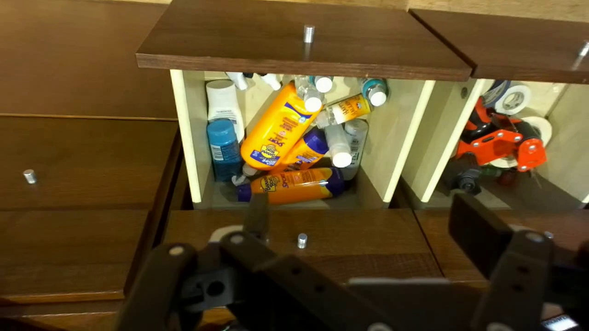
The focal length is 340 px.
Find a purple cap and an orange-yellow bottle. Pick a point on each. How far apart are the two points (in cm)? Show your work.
Purple cap: pixel (314, 138), depth ≈ 58.4 cm
Orange-yellow bottle: pixel (289, 116), depth ≈ 54.1 cm
Offset in the image plane ≈ 5.3 cm
Depth offset = 58.4 − 54.1 = 4.3 cm
Straight-line distance = √(offset in the image plane² + depth offset²) = √(5.3² + 4.3²) = 6.8 cm
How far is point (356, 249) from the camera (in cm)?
43.8
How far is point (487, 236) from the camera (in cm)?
12.9
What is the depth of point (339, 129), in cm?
58.1
